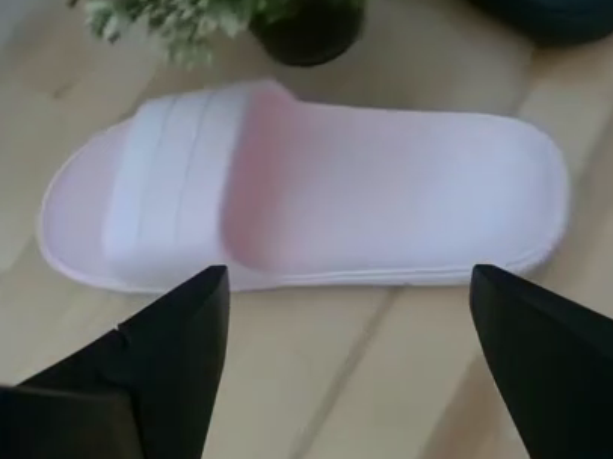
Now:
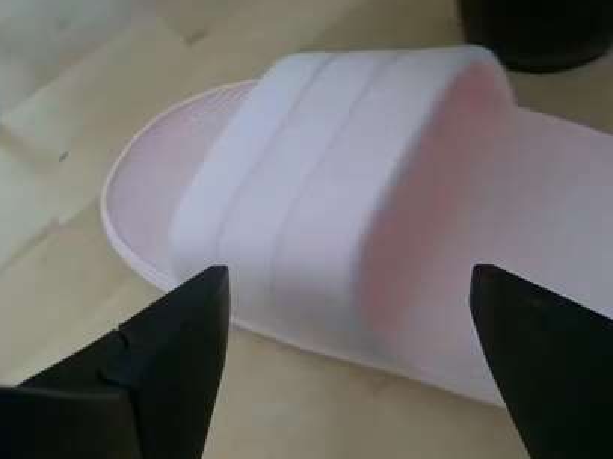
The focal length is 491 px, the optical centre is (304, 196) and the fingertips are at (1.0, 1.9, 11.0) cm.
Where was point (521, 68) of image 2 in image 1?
[299, 64]
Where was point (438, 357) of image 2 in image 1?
[293, 269]
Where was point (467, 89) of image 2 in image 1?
[262, 107]
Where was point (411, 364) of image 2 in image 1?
[273, 279]
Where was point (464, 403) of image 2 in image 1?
[316, 291]
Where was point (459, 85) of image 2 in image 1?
[256, 105]
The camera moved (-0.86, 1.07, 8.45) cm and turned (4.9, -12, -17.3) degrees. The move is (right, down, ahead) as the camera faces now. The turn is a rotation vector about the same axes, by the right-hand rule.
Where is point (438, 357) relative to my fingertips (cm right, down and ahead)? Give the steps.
Match in image 1: (293, 269)
Lens distortion: small
With the camera's turn undone = (293, 269) rotated by (-4.9, 12, 17.3) degrees = (368, 322)
Parallax in x = 368 − 438 = -70 px
Pixels from centre = 368 − 304 = 64 px
Depth = (focal length × move right − pixels from centre × move ahead) / parallax = (491 × (-0.86) − 64 × 8.45) / (-70) = (-422.26 − 540.8) / (-70) = -963.06 / (-70) = 13.8 cm
Right of the camera = (x − centre x) × depth / focal length = (438 − 304) × 13.8 / 491 = 3.8 cm
Down from the camera = (y − centre y) × depth / focal length = (357 − 196) × 13.8 / 491 = 4.5 cm
From the fingertips = (right, down, depth) − fingertips = (3.8, 4.5, 13.8) − (1.0, 1.9, 11.0) = (2.8, 2.6, 2.8) cm
Would closing now pinch that exact spot? no
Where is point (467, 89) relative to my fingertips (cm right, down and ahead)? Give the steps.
Match in image 1: (262, 107)
Lens distortion: small
With the camera's turn undone = (262, 107) rotated by (-4.9, 12, 17.3) degrees = (386, 156)
Parallax in x = 386 − 467 = -81 px
Pixels from centre = 386 − 304 = 82 px
Depth = (focal length × move right − pixels from centre × move ahead) / parallax = (491 × (-0.86) − 82 × 8.45) / (-81) = (-422.26 − 692.9) / (-81) = -1115.16 / (-81) = 13.8 cm
Right of the camera = (x − centre x) × depth / focal length = (467 − 304) × 13.8 / 491 = 4.6 cm
Down from the camera = (y − centre y) × depth / focal length = (89 − 196) × 13.8 / 491 = -3.0 cm
From the fingertips = (right, down, depth) − fingertips = (4.6, -3.0, 13.8) − (1.0, 1.9, 11.0) = (3.6, -4.9, 2.8) cm
Would closing now pinch that exact spot? no
